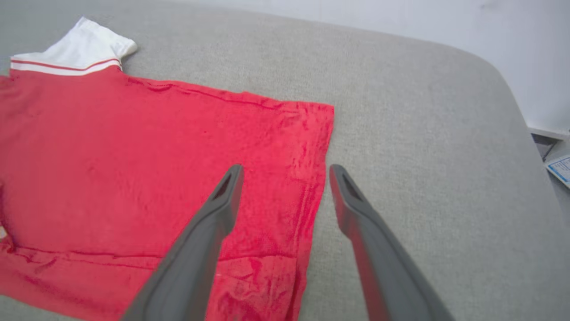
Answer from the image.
<question>Which of the surface at (487, 94) or the surface at (56, 230) is the shorter distance from the camera?
A: the surface at (487, 94) B: the surface at (56, 230)</question>
<answer>B</answer>
<question>How far off is the surface at (216, 51) from whoever took this picture?
A: 115.7 cm B: 30.9 cm C: 59.8 cm</question>
<answer>B</answer>
<question>Need depth of the surface at (495, 158) from the camera.
A: 24.7 cm B: 16.2 cm</question>
<answer>A</answer>
<question>Is distance camera to the surface at (248, 134) smaller than 38 cm?
A: Yes B: No</question>
<answer>A</answer>
<question>Quick one: depth of the surface at (254, 292)?
A: 16.8 cm B: 11.3 cm</question>
<answer>A</answer>
